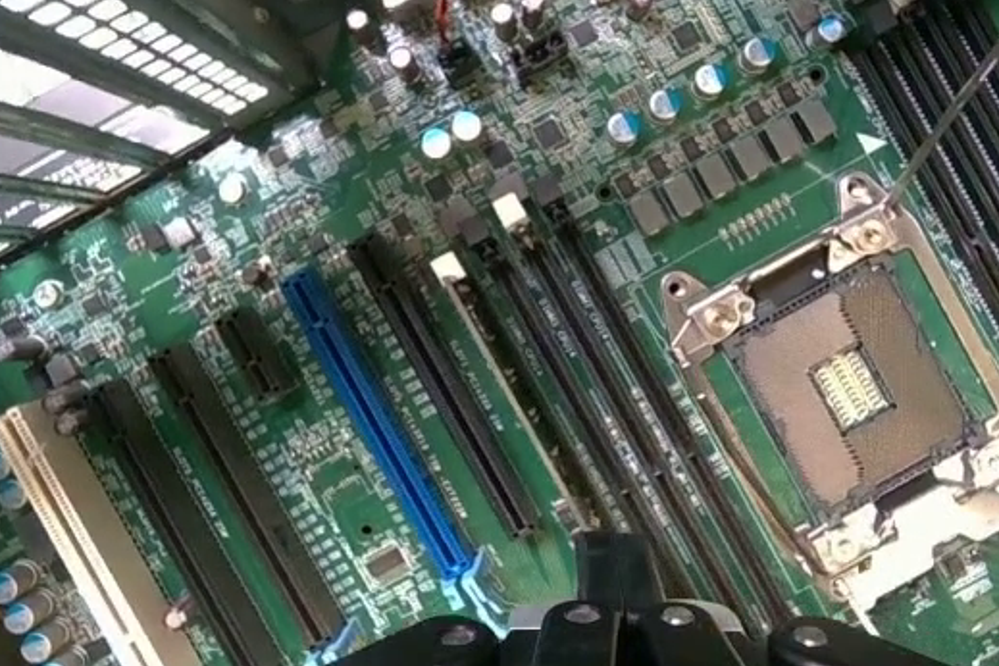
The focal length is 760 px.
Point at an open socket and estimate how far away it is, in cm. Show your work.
Position in the image: (855, 391)
Edge pixels: (733, 460), (974, 327)
Apparent size = sqrt((974 - 733)**2 + (460 - 327)**2) = 275 px
Actual size ~ 7.6 cm
Distance = focal length * actual size / apparent size = 760 * 7.6 / 275 = 21.0 cm
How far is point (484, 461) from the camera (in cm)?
20.3
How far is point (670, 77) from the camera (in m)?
0.208
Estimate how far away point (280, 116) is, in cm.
20.9
